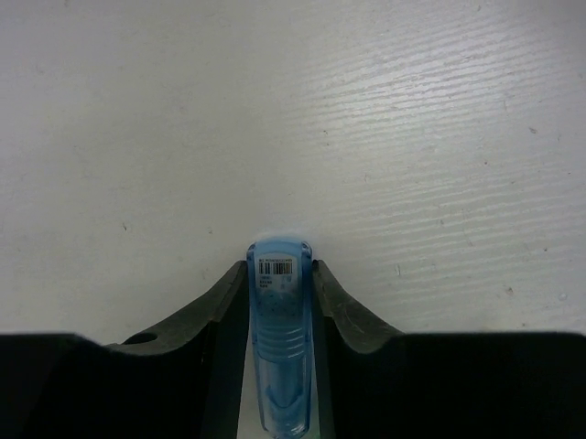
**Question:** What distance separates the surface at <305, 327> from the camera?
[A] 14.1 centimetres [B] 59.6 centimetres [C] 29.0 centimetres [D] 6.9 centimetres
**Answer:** [A]

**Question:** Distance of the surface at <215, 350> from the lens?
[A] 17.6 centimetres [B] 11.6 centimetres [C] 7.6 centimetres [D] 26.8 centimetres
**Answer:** [C]

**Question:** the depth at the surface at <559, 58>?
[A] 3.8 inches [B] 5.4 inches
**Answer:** [B]

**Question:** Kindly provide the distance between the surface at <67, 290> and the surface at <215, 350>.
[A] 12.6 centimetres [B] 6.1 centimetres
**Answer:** [A]

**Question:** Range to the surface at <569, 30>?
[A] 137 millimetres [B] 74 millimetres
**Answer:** [A]

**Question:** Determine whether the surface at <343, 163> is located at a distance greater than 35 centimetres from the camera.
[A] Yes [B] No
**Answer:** [B]

